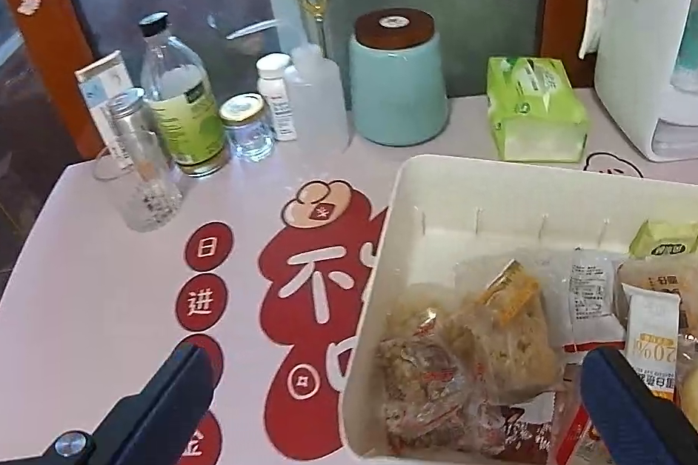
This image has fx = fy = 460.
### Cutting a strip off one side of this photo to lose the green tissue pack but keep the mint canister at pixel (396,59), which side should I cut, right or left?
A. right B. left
A

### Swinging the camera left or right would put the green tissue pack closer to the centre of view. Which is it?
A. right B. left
A

